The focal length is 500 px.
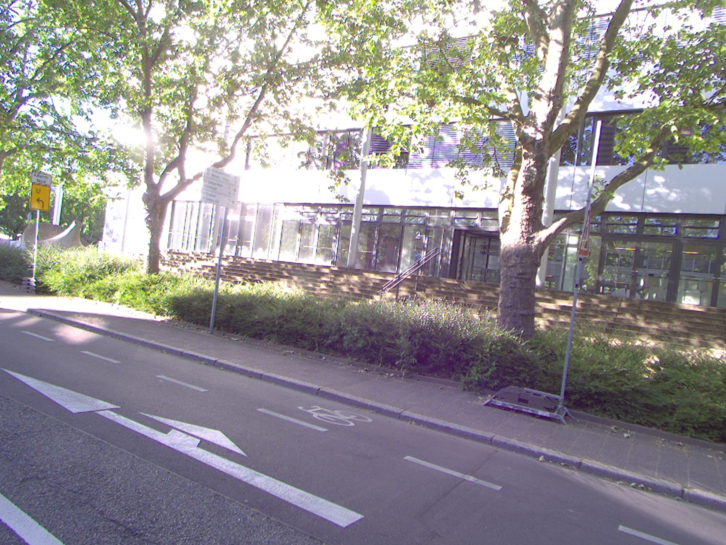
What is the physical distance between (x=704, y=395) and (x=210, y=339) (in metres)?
8.78

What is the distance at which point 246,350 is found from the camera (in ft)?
32.5

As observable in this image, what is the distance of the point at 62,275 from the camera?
587 inches

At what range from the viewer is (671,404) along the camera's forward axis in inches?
275

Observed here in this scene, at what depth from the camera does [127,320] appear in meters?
12.0

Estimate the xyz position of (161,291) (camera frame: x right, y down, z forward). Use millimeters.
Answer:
(-5336, 494, 13299)

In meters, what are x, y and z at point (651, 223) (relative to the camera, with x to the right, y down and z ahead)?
(12.95, -2.13, 22.73)

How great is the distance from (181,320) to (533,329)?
8.32 metres

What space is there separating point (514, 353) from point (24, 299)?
515 inches

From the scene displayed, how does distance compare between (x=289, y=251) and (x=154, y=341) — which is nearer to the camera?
(x=154, y=341)

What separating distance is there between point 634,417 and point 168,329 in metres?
9.34

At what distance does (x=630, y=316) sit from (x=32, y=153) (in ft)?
72.6

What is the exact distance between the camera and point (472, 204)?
22.0 m

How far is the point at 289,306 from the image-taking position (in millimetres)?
11264

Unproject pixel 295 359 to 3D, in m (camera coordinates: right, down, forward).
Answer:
(-1.28, 1.59, 9.48)

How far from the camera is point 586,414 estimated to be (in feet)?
24.1

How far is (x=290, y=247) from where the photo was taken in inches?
1124

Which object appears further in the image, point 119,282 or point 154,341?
point 119,282

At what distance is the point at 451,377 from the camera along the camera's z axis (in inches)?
339

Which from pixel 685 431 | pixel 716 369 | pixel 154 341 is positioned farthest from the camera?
pixel 154 341

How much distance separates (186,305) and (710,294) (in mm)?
19766

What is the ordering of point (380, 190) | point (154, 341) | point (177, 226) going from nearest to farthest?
point (154, 341) < point (380, 190) < point (177, 226)

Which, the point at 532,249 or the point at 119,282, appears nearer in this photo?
the point at 532,249
